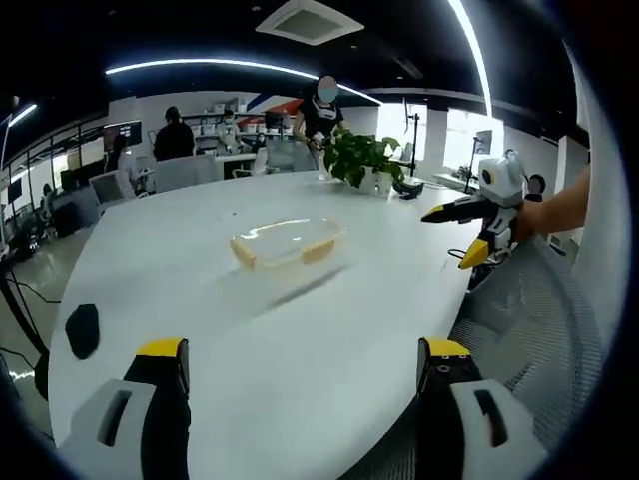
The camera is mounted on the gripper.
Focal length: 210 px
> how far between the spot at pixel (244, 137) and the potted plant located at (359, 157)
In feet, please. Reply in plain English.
15.2 ft or so.
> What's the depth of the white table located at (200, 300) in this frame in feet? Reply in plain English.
0.9 ft.
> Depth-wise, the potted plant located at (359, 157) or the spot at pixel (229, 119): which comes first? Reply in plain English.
The potted plant located at (359, 157) is nearer.
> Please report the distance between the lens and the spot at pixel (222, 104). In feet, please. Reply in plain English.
It's roughly 13.9 ft from the lens.
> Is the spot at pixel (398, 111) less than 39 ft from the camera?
yes
